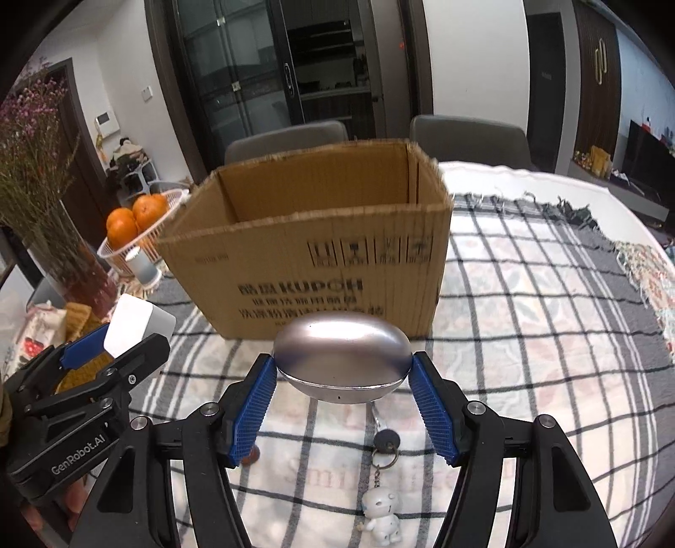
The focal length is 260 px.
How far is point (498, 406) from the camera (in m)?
0.189
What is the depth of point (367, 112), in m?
2.673
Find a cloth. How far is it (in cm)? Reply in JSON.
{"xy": [542, 326], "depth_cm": 23.1}
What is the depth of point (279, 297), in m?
0.212
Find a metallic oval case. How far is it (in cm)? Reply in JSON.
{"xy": [336, 356], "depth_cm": 10.4}
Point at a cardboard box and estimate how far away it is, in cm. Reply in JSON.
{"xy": [277, 238], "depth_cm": 16.5}
